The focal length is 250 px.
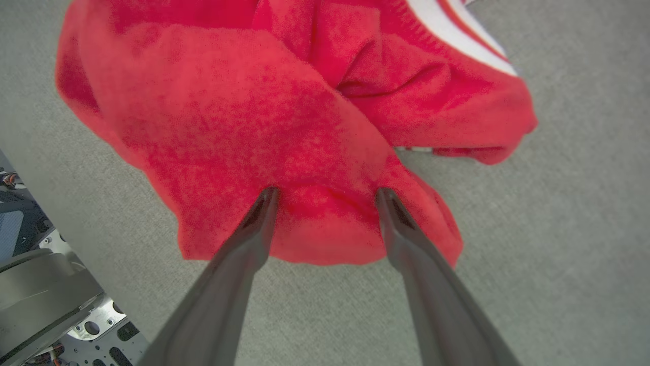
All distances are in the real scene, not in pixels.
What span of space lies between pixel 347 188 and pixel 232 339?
72mm

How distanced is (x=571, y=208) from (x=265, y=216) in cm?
16.8

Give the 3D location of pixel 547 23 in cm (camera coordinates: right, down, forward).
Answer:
(12.4, -8.7, 12.9)

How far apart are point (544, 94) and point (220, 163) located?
17.3 centimetres

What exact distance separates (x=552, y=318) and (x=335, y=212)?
0.495 ft

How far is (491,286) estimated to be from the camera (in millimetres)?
138

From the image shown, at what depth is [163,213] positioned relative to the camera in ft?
0.481

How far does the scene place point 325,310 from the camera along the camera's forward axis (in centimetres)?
14.4

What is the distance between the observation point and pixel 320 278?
0.465 feet

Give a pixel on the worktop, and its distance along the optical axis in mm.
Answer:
(558, 228), 135 mm

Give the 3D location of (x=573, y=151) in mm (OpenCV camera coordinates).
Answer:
(140, -16, 132)

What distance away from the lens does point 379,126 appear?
114 mm

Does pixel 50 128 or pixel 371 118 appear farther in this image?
pixel 50 128

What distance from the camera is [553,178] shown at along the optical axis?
0.435 feet

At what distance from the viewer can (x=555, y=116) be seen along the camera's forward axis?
0.131 meters

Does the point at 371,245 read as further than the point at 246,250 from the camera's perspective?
Yes

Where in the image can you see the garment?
(264,117)

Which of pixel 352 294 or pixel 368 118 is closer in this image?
pixel 368 118

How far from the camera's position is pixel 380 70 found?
0.106m
